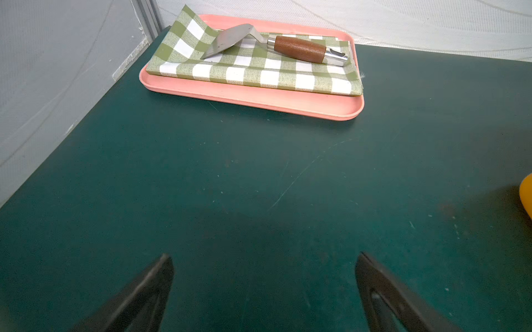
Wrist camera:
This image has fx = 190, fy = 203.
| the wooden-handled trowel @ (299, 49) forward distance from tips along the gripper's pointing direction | 26.0 cm |
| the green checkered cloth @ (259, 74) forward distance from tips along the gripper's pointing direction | 19.9 cm |
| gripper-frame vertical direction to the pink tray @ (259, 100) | up |
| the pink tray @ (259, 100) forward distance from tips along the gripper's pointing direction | 18.1 cm |
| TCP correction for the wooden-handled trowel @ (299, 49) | 5.3 cm to the right, 10.4 cm up |
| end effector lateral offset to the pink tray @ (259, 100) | 0.6 cm to the left |
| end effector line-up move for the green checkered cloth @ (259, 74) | 0.6 cm to the left, 7.4 cm up |
